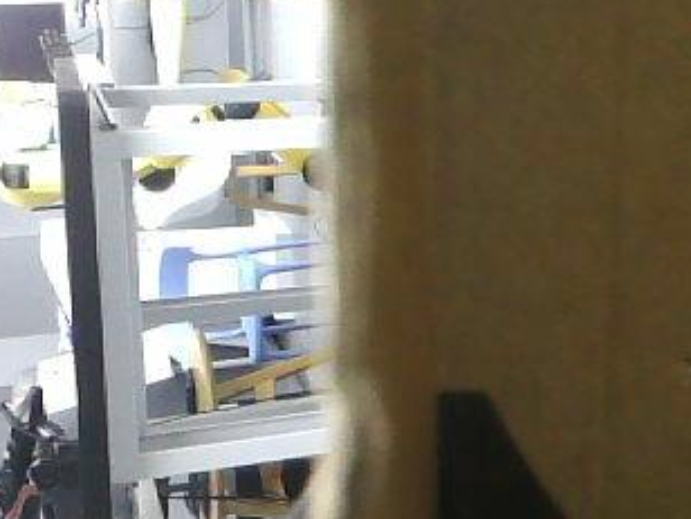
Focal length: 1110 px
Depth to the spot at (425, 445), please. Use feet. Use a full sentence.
The spot at (425, 445) is at a depth of 0.3 ft.
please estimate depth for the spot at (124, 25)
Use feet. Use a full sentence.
The estimated depth of the spot at (124, 25) from the camera is 12.5 ft.
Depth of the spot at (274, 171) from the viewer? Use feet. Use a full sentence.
The distance between the camera and the spot at (274, 171) comes out to 16.8 ft.
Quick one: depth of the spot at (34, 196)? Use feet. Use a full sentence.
The range from the camera to the spot at (34, 196) is 10.5 ft.
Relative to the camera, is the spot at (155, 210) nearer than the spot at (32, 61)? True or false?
true
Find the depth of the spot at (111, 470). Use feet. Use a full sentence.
Seen from the camera, the spot at (111, 470) lies at a depth of 6.4 ft.
